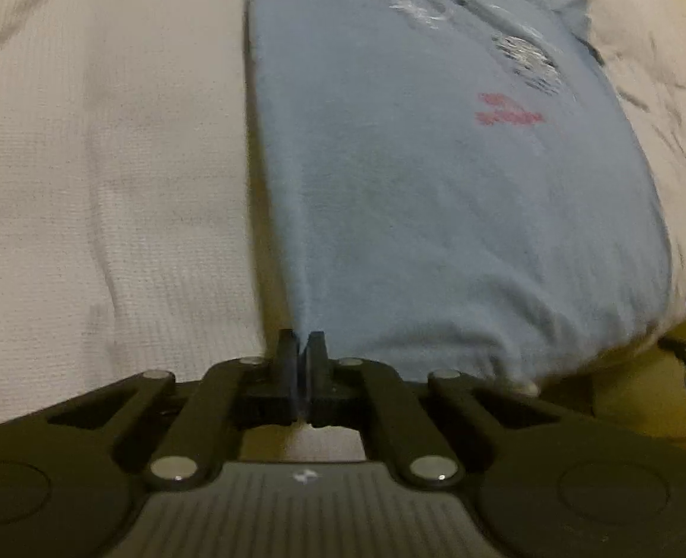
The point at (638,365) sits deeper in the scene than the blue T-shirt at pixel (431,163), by 77.9 centimeters.
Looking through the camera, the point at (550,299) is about 26.7 centimeters away.
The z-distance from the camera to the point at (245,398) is 9.8 centimeters.
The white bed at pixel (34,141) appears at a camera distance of 15.0 centimeters.
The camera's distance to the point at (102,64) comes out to 17.2 centimeters.
